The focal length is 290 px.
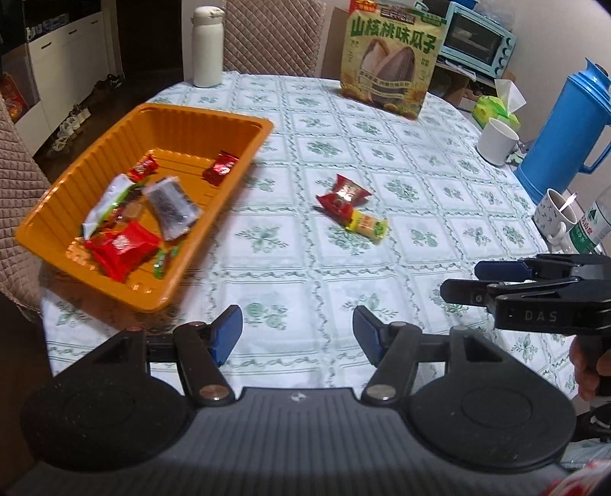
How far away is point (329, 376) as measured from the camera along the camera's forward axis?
22.2cm

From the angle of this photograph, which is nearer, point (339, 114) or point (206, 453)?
point (206, 453)

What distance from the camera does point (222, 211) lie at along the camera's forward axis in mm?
319

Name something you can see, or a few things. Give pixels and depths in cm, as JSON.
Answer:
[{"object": "red snack packet", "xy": [343, 195], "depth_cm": 32.2}, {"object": "yellow snack bar", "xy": [369, 225], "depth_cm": 31.8}, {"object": "orange tray", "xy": [115, 132], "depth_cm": 30.0}, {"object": "white bottle", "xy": [207, 46], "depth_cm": 46.4}, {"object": "green-patterned tablecloth", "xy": [420, 237], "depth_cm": 33.5}]

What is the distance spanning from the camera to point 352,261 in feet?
0.98

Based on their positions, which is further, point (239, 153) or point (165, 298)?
point (239, 153)

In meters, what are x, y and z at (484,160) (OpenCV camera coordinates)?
(0.411, -0.180, 0.513)

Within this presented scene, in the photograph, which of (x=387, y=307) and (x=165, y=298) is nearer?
(x=165, y=298)

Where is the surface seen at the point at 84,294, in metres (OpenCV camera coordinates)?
(-0.219, 0.055, 0.228)

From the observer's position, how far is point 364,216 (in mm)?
328

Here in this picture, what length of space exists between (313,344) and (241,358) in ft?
0.21

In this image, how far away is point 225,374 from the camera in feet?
0.69

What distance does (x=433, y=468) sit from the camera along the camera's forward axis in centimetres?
3.4

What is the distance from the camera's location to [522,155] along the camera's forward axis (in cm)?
53.5

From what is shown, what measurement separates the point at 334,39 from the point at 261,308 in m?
1.33

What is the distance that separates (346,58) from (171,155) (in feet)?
1.31

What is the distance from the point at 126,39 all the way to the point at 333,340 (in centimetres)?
334.9

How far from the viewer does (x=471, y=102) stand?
1090mm
